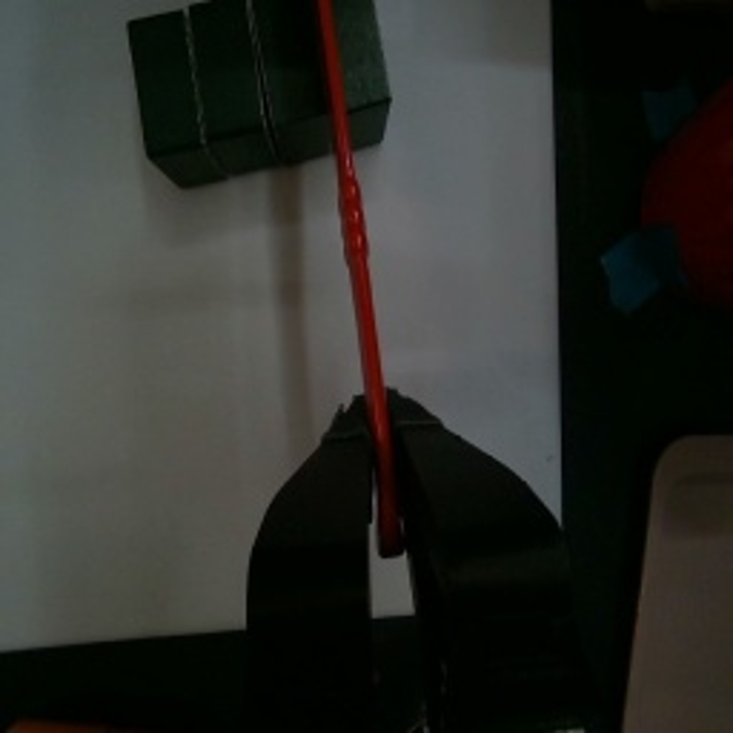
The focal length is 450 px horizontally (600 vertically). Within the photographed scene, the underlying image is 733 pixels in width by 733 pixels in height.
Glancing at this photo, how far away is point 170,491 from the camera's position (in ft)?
0.652

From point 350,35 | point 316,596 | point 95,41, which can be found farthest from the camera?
point 95,41

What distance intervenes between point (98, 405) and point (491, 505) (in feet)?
0.600

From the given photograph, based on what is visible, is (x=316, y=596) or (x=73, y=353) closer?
(x=316, y=596)

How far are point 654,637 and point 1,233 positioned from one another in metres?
0.326

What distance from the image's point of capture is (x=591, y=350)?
0.687 feet

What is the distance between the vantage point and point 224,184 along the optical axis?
197 mm

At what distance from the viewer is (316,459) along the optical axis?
0.327ft

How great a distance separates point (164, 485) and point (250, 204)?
0.332ft

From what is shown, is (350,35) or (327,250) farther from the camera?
(327,250)

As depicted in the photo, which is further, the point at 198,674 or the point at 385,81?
the point at 198,674

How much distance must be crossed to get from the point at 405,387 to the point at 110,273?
136 mm

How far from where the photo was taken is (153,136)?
0.519ft

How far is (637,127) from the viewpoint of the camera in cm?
20.9

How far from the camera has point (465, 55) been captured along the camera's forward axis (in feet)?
0.664

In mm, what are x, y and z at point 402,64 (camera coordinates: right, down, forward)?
(15, -102, 201)

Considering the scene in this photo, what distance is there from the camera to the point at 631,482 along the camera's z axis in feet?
0.696

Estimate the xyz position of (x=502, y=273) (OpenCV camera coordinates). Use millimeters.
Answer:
(61, -32, 206)

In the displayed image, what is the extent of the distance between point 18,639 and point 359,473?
0.199m

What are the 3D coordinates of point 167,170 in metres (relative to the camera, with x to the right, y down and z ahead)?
(-0.078, -0.057, 0.172)

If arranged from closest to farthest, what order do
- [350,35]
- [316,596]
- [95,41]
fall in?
[316,596]
[350,35]
[95,41]

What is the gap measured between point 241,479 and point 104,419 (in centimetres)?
6.3

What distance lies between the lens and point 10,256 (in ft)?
0.629
